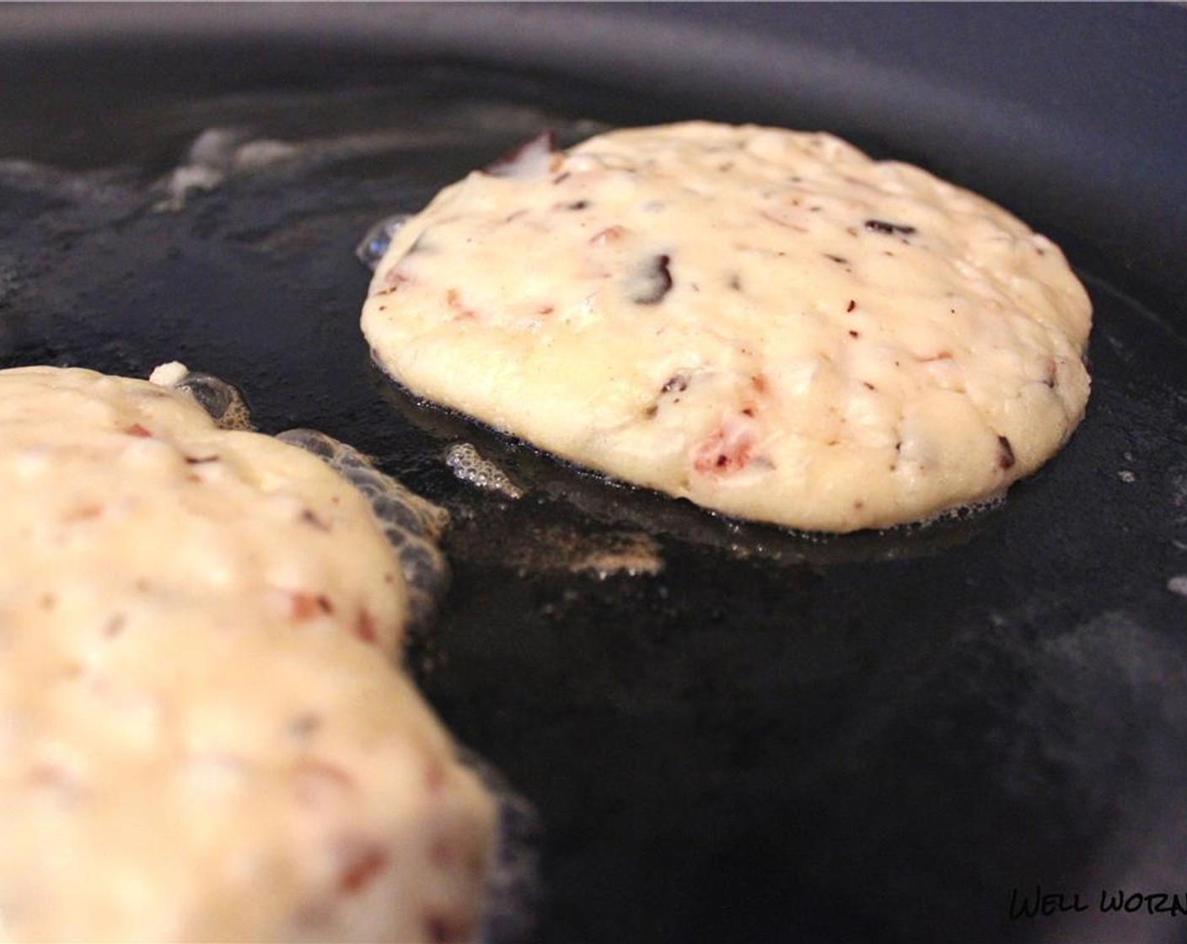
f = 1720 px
Whats the length of the pancake at column 742, row 324 approximately 3.6 in
From this vantage point, how far off is the pancake at column 742, row 324? approximately 8.5 in
